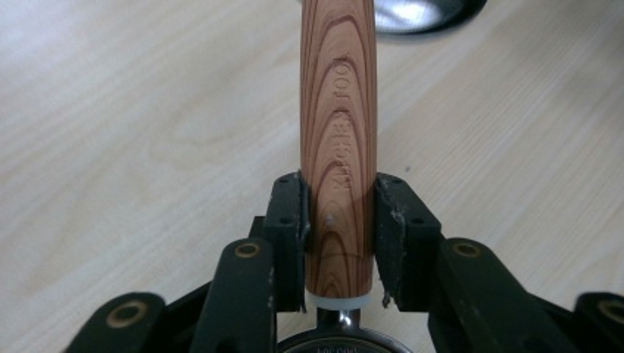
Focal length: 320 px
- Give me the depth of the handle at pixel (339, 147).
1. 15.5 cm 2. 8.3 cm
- 2
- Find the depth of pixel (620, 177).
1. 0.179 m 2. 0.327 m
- 1
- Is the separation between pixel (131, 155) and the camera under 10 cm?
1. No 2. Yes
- 1
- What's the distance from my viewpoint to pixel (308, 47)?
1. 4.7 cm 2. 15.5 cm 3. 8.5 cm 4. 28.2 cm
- 3
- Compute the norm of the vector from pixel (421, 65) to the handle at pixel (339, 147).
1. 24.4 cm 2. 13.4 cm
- 2
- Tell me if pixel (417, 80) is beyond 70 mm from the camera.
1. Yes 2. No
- 1
